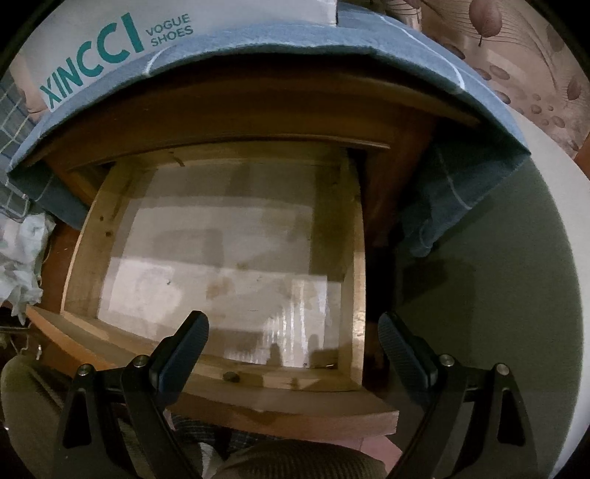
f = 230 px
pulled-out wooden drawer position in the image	<354, 258>
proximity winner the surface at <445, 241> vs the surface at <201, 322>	the surface at <201, 322>
